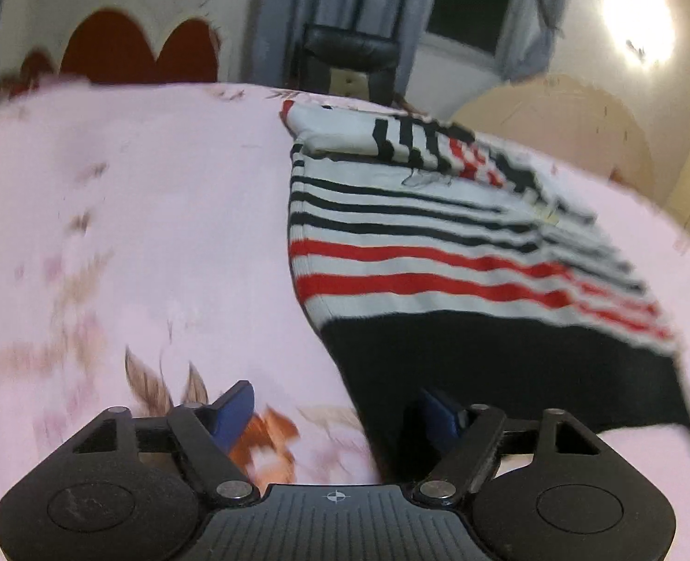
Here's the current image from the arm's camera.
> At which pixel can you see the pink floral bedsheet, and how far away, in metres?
(x=141, y=207), 0.24 m
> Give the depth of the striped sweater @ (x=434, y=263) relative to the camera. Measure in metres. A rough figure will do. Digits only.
0.26
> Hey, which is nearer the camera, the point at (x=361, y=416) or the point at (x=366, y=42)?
point at (x=361, y=416)
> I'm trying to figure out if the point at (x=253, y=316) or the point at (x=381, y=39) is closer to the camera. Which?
point at (x=253, y=316)
